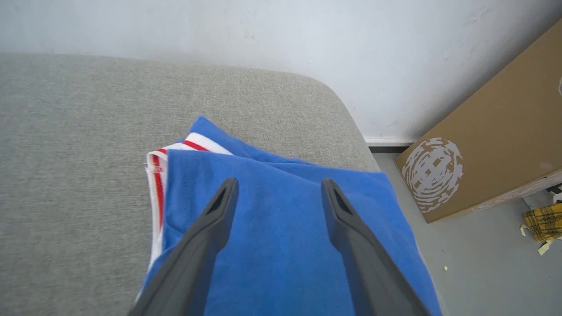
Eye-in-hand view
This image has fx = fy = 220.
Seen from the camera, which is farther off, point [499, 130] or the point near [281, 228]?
point [499, 130]
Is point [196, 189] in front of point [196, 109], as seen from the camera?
yes
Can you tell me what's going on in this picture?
A gripper's two dark fingers hover over a folded blue cloth with red and white stripes on a grey surface, with a cardboard box off to the right.
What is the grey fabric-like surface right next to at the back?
A pale wall
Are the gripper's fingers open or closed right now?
The gripper is open.
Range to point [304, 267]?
14.2 cm
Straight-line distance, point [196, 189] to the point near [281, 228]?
6.4 cm
